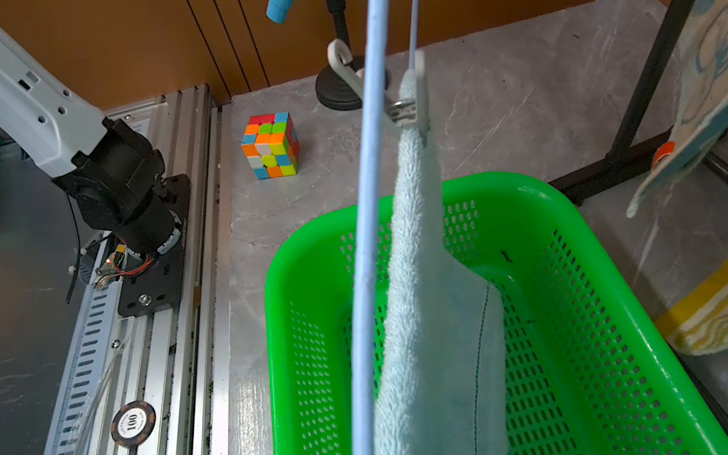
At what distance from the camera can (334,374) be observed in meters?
0.366

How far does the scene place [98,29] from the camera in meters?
0.634

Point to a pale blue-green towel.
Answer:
(438, 341)

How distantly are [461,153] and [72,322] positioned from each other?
19.97 inches

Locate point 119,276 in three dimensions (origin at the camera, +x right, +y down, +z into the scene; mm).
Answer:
(-296, 56, 486)

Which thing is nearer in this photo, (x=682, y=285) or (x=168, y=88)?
(x=682, y=285)

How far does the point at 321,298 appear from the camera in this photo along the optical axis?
384mm

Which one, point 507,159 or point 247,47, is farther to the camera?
point 247,47

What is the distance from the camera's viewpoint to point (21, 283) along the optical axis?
1.673ft

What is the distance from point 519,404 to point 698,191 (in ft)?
1.027

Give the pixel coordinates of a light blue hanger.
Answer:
(371, 154)

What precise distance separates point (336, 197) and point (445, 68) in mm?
280

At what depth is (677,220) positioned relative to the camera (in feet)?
1.396

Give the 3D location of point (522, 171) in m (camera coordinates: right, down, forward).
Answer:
(0.194, -0.063, 0.497)

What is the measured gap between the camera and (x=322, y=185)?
1.751ft

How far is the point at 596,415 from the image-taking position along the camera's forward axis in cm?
30.9

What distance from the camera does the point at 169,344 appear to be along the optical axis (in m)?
0.433

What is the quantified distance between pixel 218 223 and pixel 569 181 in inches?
16.74

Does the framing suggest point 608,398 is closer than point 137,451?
Yes
